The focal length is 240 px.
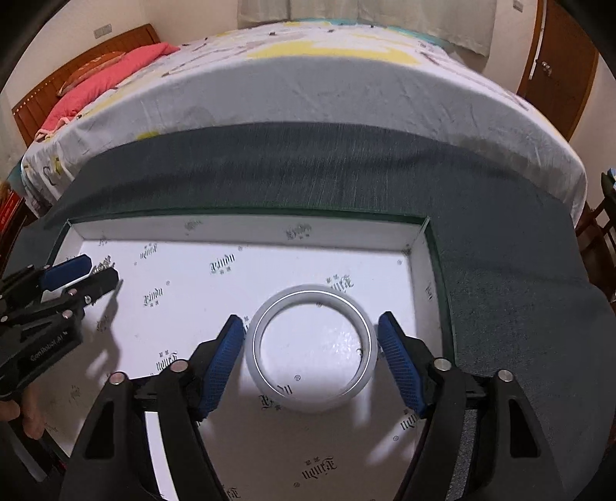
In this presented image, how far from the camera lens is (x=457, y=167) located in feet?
0.72

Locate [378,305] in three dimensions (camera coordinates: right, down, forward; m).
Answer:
(0.039, 0.027, 0.133)

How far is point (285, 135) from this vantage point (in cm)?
24.6

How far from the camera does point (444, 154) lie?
23.0 cm

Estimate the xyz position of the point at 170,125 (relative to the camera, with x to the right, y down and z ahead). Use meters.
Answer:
(-0.234, -0.222, 0.296)

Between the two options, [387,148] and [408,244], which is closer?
[408,244]

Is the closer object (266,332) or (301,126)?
(266,332)

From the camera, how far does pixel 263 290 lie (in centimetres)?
14.0

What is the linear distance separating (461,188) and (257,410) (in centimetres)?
25.7

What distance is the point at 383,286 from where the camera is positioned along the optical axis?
0.14m

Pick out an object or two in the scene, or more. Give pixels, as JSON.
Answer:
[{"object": "bangle", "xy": [311, 349]}]

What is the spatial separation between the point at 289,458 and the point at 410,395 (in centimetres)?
7.7

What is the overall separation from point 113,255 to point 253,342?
0.518 ft

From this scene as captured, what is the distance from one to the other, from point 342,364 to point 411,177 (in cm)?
18.3

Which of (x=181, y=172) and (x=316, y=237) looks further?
(x=181, y=172)

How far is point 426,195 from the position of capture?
0.636 ft

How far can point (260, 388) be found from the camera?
11.0 cm

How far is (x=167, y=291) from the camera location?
5.51 inches
